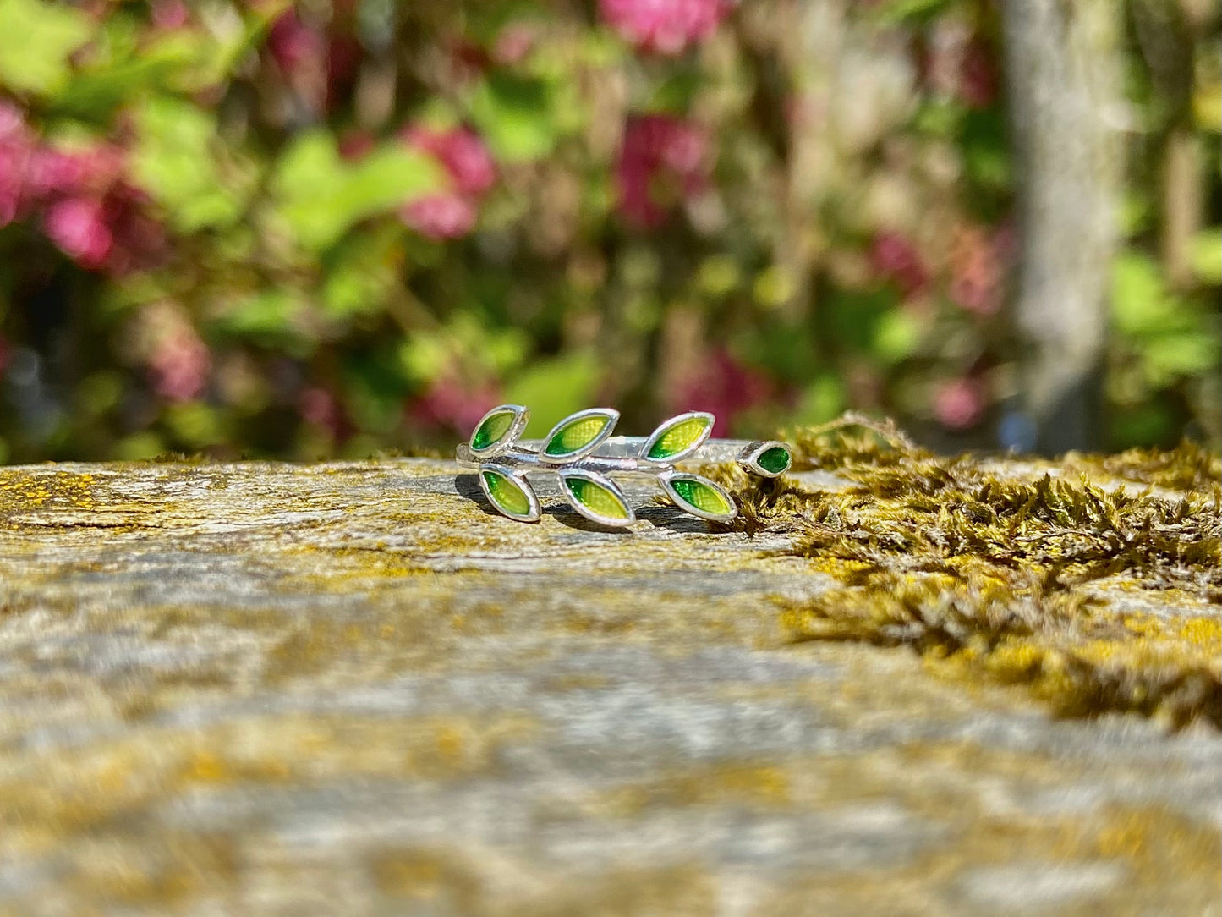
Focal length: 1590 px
<question>So how far away from us is the ring at [606, 458] in this picture (inches)?</question>
<answer>3.9 inches or so.</answer>
<question>What is the distance between the camera and the leaf-shaped enamel inlay at [596, 497] (inches)?</question>
<answer>The depth is 3.7 inches.</answer>
<question>Depth check: is point [920, 775] in front of the enamel leaf at [578, 434] from the camera's point of view? True or false?</question>
<answer>True.</answer>
<question>distance from camera to point [92, 745] (inches)?</question>
<answer>The camera is 2.7 inches from point [92, 745].</answer>
